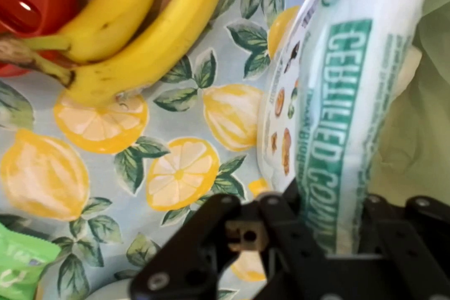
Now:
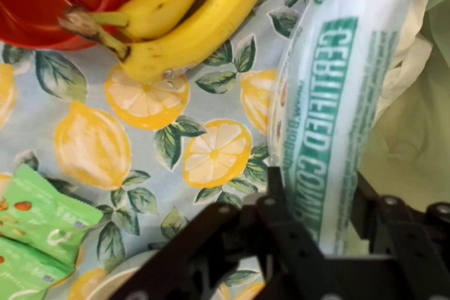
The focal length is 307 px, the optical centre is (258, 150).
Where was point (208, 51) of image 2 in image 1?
[165, 68]
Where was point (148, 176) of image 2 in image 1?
[110, 202]
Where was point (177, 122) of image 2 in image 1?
[138, 144]
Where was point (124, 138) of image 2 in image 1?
[80, 164]
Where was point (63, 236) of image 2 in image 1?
[17, 275]
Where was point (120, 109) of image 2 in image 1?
[73, 134]
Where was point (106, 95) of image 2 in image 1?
[56, 120]
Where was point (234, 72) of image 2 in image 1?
[195, 88]
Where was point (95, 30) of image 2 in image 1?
[30, 58]
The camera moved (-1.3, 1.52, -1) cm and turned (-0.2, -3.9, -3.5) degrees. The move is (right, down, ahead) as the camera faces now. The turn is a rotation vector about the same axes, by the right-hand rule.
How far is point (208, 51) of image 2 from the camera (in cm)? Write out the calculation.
Match in image 1: (165, 68)
Lens distortion: small
Corrected for the turn = (165, 68) rotated by (0.2, 3.9, 3.5) degrees = (192, 63)
Shift in x = 192 - 208 = -16 px
Pixels from centre = 192 - 258 = -66 px
Depth = (focal length × move right - pixels from centre × move ahead) / shift = (307 × (-1.3) - (-66) × (-1)) / (-16) = (-399.1 - 66) / (-16) = -465.1 / (-16) = 29.1 cm
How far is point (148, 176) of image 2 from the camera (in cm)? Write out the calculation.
Match in image 1: (110, 202)
Lens distortion: small
Corrected for the turn = (110, 202) rotated by (0.2, 3.9, 3.5) degrees = (132, 191)
Shift in x = 132 - 148 = -16 px
Pixels from centre = 132 - 258 = -126 px
Depth = (focal length × move right - pixels from centre × move ahead) / shift = (307 × (-1.3) - (-126) × (-1)) / (-16) = (-399.1 - 126) / (-16) = -525.1 / (-16) = 32.8 cm
